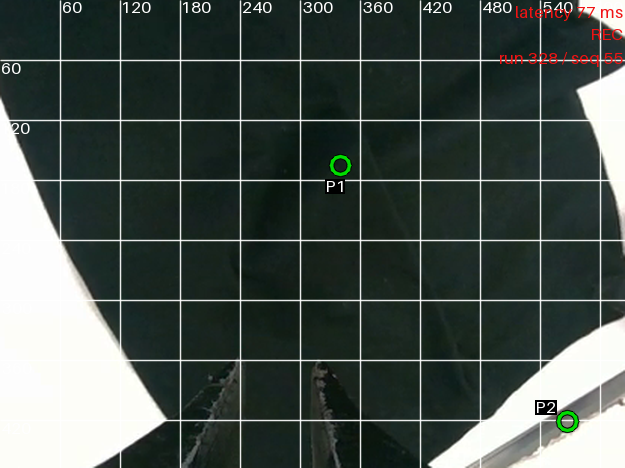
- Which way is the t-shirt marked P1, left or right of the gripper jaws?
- Relative to my fingers, the t-shirt marked P1 is on my right.
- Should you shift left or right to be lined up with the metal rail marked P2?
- Horizontally, the metal rail marked P2 is offset from the gripper to the right.
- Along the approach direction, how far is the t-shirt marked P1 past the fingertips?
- In the gripper's forward direction, the gap from the tips to the t-shirt marked P1 measures 0.126 metres.
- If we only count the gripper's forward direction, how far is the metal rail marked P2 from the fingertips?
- Measured along the approach axis, the fingertips are short of the metal rail marked P2 by 0.089 metres.
